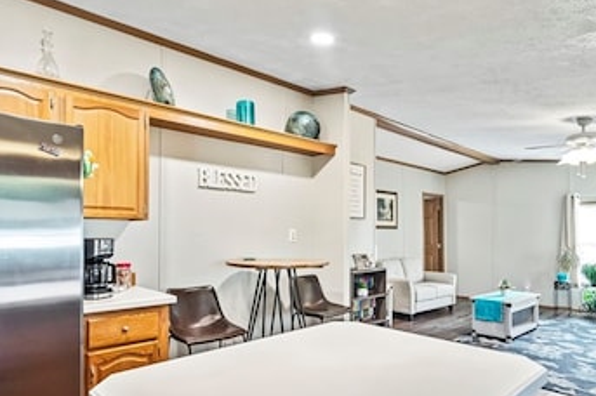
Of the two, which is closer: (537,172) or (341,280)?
(341,280)

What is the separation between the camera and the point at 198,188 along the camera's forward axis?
3548 millimetres

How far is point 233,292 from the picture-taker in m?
3.78

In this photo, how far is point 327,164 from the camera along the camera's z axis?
441 centimetres

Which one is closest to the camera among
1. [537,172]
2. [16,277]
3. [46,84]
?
[16,277]

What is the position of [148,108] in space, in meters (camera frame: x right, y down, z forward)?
(-0.94, -0.55, 2.99)

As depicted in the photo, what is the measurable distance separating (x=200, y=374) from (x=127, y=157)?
72.2 inches

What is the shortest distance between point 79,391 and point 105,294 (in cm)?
60

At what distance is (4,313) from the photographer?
6.14 feet

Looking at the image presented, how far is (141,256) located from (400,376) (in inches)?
90.1

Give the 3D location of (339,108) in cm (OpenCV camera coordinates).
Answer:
(37, -80, 437)

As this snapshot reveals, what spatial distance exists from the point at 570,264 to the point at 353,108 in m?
5.61

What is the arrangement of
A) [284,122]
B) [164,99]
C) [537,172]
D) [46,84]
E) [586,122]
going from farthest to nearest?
[537,172]
[586,122]
[284,122]
[164,99]
[46,84]

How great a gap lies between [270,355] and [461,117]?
4.46 metres

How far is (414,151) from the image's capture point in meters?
7.56

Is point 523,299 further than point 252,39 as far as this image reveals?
Yes

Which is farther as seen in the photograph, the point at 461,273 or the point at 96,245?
the point at 461,273

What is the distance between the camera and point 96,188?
2.69 m

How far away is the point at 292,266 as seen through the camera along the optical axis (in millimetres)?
3517

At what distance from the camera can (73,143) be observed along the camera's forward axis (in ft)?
7.10

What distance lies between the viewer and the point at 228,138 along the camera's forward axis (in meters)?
3.66

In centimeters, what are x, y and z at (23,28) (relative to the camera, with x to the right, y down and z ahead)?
(-151, -92, 265)

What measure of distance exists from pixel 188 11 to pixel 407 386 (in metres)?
2.41
